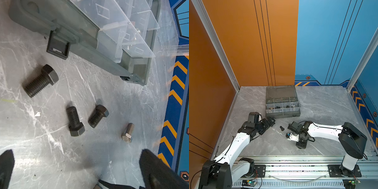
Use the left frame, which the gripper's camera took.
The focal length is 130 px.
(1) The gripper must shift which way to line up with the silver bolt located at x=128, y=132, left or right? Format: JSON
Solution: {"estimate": "right"}
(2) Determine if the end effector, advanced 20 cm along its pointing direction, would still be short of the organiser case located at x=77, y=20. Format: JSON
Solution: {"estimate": false}
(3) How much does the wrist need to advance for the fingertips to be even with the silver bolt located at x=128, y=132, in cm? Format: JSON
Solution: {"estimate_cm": 19.8}
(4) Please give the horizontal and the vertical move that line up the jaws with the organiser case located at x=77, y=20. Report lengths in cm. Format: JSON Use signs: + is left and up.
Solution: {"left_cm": -0.3, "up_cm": 7.7}
